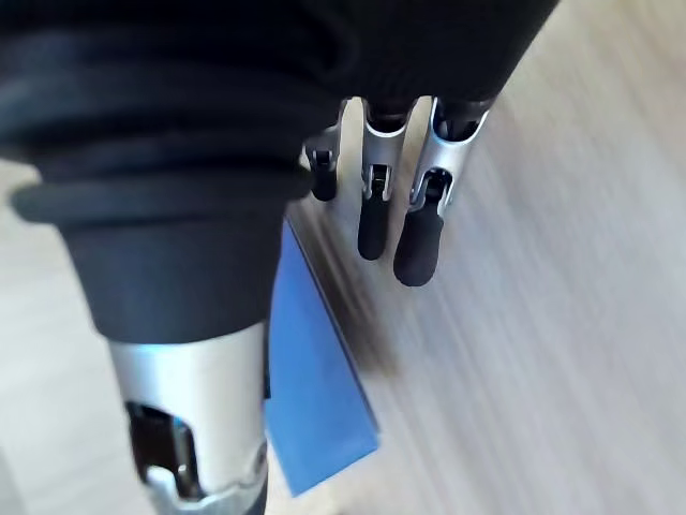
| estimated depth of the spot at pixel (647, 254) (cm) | 9.0 |
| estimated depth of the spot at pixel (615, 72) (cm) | 8.4 |
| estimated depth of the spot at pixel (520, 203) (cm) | 11.0 |
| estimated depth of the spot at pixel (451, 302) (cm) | 14.9 |
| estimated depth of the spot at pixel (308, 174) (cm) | 6.1 |
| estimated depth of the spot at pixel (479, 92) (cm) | 6.8 |
